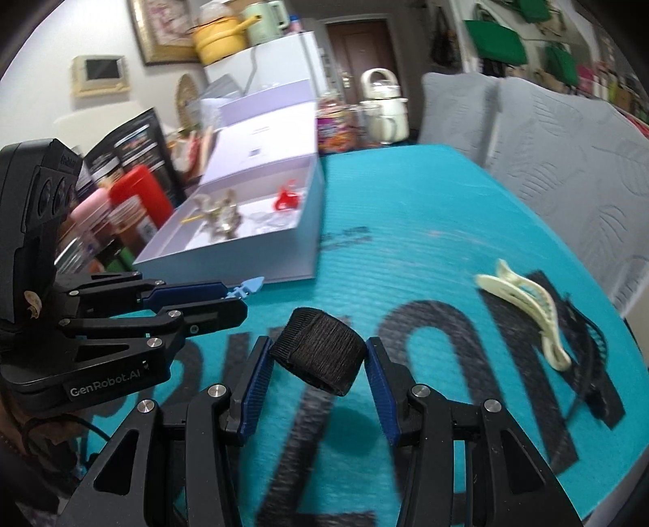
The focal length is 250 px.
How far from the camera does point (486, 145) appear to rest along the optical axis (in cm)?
49.7

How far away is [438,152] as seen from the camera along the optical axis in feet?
1.260

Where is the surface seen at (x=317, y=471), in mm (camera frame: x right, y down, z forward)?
(-1, 119, 118)

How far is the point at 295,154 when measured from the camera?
0.367 m

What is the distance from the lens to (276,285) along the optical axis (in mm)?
246

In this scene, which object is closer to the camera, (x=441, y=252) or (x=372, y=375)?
(x=372, y=375)

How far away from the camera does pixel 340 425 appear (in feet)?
0.454

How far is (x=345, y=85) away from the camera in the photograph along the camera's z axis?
9.541ft

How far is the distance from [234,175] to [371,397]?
1.286 ft

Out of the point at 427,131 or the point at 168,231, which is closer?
the point at 168,231

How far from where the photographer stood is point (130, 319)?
0.091 meters

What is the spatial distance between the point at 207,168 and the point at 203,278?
28.5cm

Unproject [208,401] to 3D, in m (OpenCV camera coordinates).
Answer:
(-0.036, 0.041, 0.069)

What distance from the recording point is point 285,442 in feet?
0.445

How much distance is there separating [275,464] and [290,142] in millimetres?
439

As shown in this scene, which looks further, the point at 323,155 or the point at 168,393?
the point at 323,155

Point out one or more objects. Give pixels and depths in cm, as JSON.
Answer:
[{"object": "black ribbed roll", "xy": [321, 351], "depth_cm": 9.4}]

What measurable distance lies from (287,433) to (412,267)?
0.574 ft
